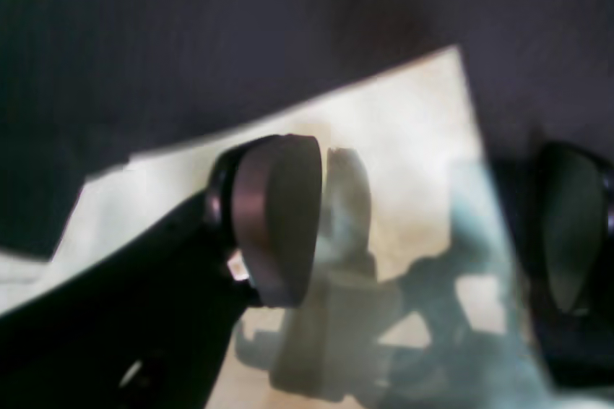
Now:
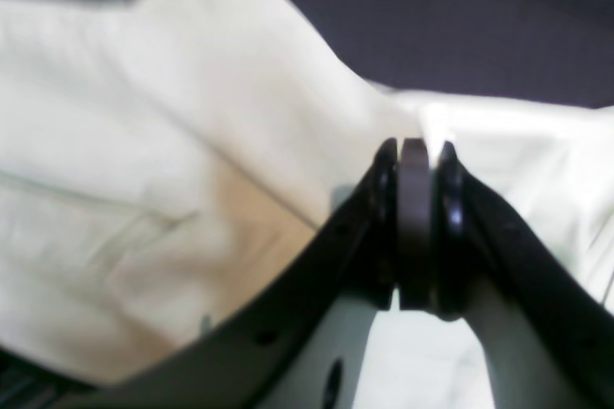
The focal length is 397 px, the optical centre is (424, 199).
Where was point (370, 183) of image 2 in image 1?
on the gripper
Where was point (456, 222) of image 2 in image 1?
moved
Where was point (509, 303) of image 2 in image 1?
on the gripper
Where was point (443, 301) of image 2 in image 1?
on the gripper
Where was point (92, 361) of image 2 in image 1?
out of view
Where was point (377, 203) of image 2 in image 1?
on the gripper
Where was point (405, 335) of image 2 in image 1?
out of view
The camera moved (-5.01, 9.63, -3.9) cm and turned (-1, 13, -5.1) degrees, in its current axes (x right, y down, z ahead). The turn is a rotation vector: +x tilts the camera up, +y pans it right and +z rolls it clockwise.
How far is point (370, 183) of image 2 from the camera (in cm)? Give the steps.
Same point in image 1: it moves with the camera, so can't triangulate
Depth by eye ≈ 9.6 cm
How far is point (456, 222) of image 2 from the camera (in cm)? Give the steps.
Same point in image 1: it moved, so can't triangulate
Depth by eye ≈ 9.2 cm
